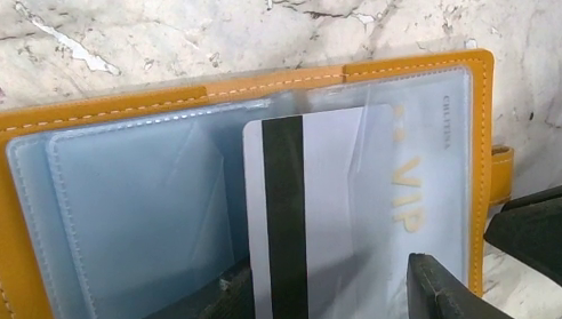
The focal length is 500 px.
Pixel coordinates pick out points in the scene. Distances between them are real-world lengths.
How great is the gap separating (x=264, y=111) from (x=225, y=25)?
0.080 feet

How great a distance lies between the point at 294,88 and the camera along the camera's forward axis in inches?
5.73

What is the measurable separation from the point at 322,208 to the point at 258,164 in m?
0.03

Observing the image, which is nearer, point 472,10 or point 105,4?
point 105,4

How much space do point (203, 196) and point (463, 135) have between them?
0.09m

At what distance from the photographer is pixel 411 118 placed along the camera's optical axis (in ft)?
0.52

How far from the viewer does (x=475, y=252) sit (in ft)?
0.62

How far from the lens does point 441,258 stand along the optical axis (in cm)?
17.7

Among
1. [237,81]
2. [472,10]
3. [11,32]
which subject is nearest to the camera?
[11,32]

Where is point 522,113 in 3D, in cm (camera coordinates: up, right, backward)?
(2.0, 10.2, -19.8)

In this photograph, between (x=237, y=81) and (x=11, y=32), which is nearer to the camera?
(x=11, y=32)

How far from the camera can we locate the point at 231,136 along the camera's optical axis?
0.14 m

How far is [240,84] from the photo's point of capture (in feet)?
0.46

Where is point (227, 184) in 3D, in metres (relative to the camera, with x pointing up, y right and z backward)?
(-0.007, -0.014, -0.136)

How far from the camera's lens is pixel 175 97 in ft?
0.44

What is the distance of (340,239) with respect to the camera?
149mm

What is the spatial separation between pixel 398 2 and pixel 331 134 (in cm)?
5.4

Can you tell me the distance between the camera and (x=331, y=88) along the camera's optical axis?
14.9 cm

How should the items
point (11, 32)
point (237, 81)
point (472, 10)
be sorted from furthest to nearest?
1. point (472, 10)
2. point (237, 81)
3. point (11, 32)

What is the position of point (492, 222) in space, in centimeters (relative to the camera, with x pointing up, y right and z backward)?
(-2.4, 8.3, -18.3)

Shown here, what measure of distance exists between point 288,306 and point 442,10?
112 mm

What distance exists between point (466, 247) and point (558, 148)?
7.5cm
